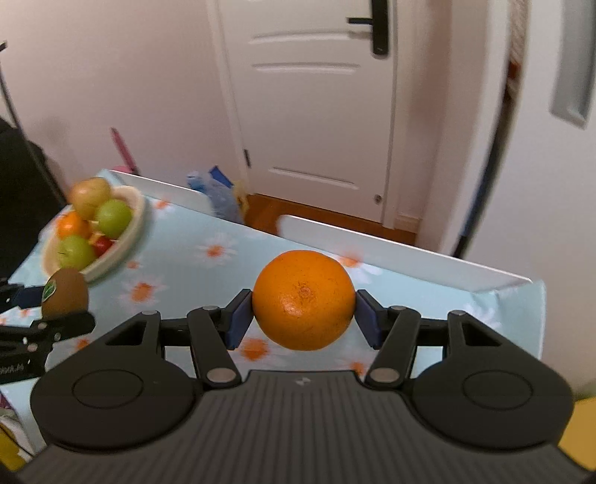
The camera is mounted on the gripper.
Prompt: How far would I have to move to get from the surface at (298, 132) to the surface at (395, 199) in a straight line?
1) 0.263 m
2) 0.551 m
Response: 2)

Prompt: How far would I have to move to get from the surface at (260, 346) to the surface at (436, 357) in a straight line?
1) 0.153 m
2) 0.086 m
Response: 1)

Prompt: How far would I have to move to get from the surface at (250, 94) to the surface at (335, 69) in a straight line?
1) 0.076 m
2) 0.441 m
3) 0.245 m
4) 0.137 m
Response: 2)

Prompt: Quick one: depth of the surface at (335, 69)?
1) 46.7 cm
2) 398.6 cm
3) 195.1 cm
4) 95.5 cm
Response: 4)

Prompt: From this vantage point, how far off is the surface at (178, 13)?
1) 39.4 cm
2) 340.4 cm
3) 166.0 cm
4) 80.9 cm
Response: 4)

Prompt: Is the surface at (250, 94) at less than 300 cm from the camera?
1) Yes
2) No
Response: 1)

